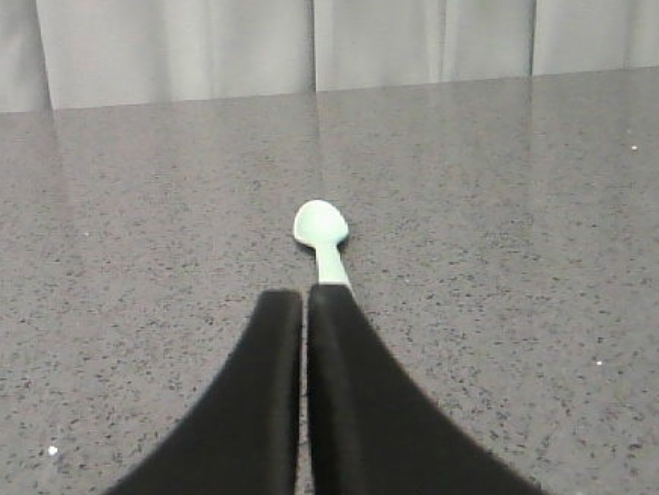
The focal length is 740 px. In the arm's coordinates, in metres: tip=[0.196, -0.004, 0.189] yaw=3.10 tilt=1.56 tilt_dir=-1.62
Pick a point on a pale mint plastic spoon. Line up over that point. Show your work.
Pale mint plastic spoon: at (324, 230)
Where the gripper would land: below the picture
Error right in the picture ≈ 0.019 m
Error up in the picture ≈ 0.287 m
Picture right, in the arm's axes = (cos(yaw), sin(yaw)) = (cos(3.10), sin(3.10)) = (-0.999, 0.042)
Picture up, in the arm's axes = (-sin(yaw), cos(yaw)) = (-0.042, -0.999)
Move = error right · picture right + error up · picture up = 0.019 · (-0.999, 0.042) + 0.287 · (-0.042, -0.999) = (-0.031, -0.286) m
New position = tip + move = (0.196, -0.004) + (-0.031, -0.286) = (0.165, -0.290) m
Distance to move = √((-0.031)² + (-0.286)²) = 0.288 m
Lined up to begin with (within 0.02 m)? 0.288 ≥ 0.02, so no
